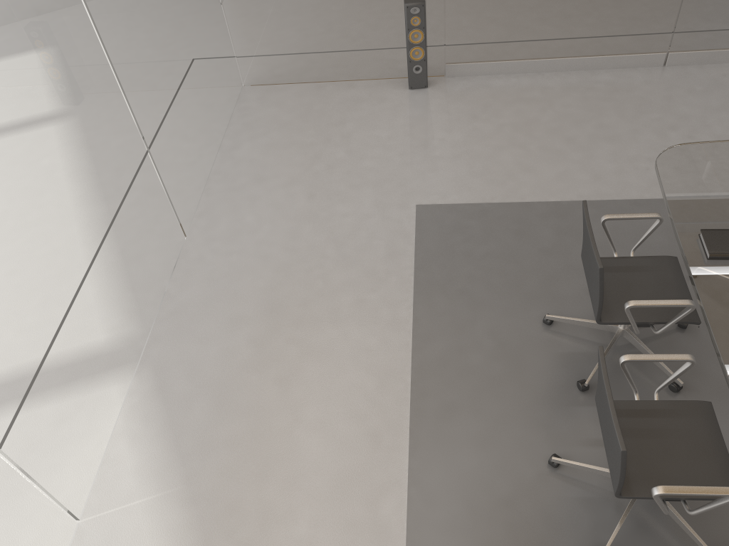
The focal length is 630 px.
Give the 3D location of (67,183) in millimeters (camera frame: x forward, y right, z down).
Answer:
(2863, -1345, -405)

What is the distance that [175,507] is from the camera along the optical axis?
2.92 metres

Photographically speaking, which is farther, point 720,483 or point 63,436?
point 63,436

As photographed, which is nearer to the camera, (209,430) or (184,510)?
(184,510)

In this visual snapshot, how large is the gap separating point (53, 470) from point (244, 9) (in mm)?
3652

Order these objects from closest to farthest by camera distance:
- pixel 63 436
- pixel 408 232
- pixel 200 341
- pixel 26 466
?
pixel 26 466 → pixel 63 436 → pixel 200 341 → pixel 408 232

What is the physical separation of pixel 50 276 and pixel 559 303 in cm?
256

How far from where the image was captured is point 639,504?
2.72 meters

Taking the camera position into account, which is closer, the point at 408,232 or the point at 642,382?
the point at 642,382

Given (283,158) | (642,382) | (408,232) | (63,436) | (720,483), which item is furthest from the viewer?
(283,158)

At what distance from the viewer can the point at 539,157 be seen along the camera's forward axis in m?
4.37

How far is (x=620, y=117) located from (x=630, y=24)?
2.56 ft

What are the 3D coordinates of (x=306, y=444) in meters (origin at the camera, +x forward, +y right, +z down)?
(3.07, -0.28, 0.84)

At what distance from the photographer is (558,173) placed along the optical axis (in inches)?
167

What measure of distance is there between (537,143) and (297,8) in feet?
6.91

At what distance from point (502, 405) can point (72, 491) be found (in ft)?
6.73

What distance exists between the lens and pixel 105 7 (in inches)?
126

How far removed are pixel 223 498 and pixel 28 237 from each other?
1.44 meters

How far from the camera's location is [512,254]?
3.78 m

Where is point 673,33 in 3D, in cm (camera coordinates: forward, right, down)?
(480, 235, -182)

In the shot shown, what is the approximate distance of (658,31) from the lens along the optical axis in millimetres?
4781

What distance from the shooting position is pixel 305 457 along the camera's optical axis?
3030 millimetres

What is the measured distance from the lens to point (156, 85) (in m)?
3.76
